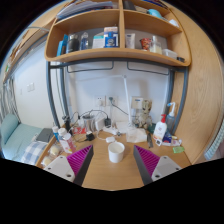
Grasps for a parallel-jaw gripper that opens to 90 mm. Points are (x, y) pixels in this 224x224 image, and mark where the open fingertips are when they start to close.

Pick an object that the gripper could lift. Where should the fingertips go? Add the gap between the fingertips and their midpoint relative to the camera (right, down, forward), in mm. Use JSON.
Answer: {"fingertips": [[107, 151], [125, 151]], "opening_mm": 90, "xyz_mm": [19, 196, 398]}

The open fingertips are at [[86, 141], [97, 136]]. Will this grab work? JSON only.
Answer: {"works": false, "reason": "misses"}

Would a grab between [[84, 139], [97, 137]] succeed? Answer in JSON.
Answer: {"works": false, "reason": "slips"}

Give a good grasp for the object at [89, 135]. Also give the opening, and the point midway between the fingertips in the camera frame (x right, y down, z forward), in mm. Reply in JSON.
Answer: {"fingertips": [[83, 137], [96, 135]], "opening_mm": 84, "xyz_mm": [-144, 163, 544]}

